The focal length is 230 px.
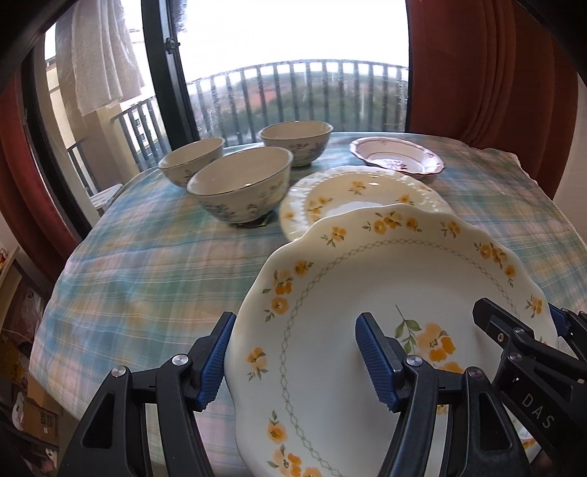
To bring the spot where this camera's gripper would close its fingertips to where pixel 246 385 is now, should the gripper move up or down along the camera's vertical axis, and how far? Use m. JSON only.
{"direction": "down", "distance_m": 0.022}

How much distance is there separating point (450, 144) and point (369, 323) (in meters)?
0.605

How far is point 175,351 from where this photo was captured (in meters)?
0.169

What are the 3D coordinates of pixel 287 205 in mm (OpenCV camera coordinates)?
(-9, -56, 242)

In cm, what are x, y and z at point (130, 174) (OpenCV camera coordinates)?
(-183.7, -91.5, 188.9)

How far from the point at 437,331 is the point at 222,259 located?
0.708 ft

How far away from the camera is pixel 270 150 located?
0.884 ft

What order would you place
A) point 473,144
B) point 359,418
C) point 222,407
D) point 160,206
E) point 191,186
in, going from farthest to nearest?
point 473,144 → point 160,206 → point 191,186 → point 222,407 → point 359,418

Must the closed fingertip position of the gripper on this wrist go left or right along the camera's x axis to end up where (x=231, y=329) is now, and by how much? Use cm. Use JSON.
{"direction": "left", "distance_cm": 3.2}

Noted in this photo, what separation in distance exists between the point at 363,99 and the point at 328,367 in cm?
72.0

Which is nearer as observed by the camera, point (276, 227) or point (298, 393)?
point (298, 393)

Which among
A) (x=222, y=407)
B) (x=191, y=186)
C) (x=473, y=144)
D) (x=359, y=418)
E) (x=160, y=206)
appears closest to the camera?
(x=359, y=418)

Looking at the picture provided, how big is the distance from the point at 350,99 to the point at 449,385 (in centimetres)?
73.0

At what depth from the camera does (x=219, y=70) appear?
18.57 inches

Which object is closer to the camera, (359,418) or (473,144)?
(359,418)

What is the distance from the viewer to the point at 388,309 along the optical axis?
135mm

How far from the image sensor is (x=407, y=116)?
508 mm

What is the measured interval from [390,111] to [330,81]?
21.5 cm

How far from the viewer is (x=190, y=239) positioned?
27.0cm

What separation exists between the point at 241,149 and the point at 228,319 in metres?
0.467

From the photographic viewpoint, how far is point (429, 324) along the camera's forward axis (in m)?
0.125

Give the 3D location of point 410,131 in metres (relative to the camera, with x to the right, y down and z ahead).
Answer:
(0.323, -0.352, 0.503)

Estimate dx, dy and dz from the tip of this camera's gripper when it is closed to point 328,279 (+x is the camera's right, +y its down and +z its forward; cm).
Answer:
(2.1, -2.0, 1.0)

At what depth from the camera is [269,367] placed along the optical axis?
0.101 metres

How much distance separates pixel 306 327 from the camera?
0.124 m

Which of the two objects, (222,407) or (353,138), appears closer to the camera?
(222,407)

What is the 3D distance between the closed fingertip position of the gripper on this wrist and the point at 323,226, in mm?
59
